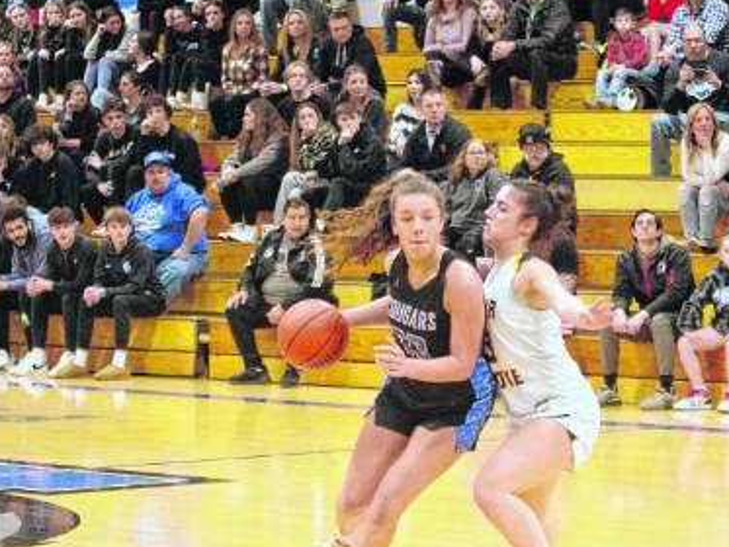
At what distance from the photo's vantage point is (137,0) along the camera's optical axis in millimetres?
21448

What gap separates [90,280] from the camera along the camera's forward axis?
631 inches

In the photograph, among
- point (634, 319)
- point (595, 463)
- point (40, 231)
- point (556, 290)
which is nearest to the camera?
point (556, 290)

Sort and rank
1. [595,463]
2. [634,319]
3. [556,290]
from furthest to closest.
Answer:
1. [634,319]
2. [595,463]
3. [556,290]

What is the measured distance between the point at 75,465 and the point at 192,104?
943cm

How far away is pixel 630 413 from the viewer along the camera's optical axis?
508 inches

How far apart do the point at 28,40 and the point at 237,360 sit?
650 cm

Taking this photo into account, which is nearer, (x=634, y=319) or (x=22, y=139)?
(x=634, y=319)

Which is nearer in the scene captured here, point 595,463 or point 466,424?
point 466,424

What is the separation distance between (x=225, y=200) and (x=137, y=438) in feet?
18.6

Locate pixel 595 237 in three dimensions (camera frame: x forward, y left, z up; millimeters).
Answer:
(15593, -1679, 264)

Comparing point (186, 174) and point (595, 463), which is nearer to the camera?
point (595, 463)

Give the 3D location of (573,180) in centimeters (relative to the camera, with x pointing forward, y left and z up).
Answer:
(1510, -147, 65)

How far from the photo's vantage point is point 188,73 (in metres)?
19.4

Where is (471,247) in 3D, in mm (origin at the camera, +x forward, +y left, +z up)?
(14266, -714, 176)

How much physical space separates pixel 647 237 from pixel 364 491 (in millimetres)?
7264

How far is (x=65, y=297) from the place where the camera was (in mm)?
15987

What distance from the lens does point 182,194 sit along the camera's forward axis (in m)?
16.4

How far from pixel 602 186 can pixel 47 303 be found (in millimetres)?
4278

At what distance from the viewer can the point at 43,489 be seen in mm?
9302

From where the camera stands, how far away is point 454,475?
32.7 feet

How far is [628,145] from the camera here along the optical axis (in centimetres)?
1667

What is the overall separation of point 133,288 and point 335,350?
30.3ft
